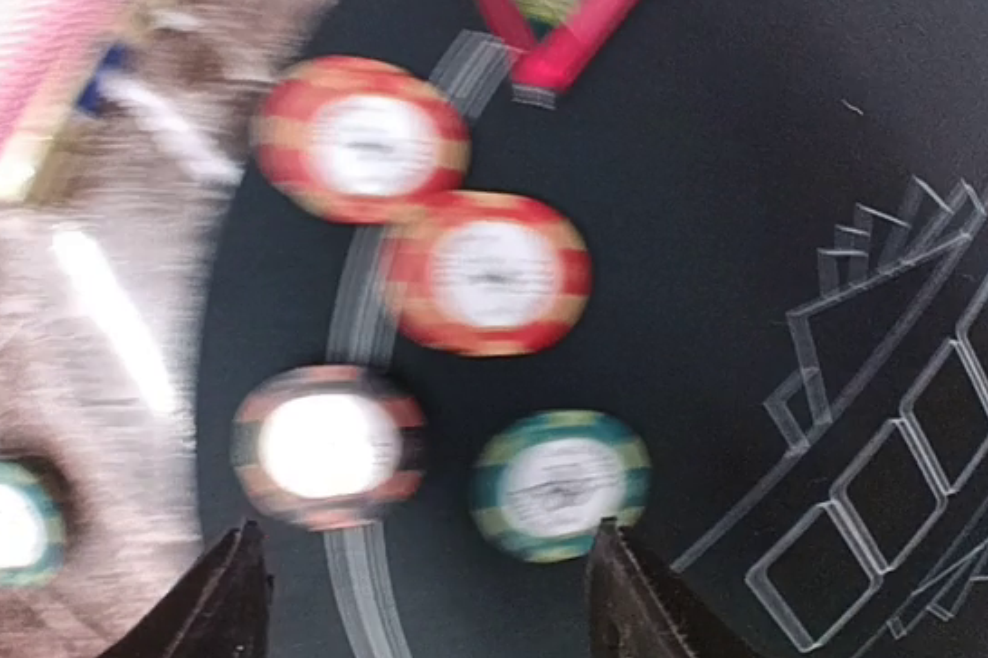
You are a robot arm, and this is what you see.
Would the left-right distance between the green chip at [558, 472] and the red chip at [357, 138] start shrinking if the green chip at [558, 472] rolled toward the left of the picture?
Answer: Yes
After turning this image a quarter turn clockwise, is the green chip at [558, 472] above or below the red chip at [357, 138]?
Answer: Below
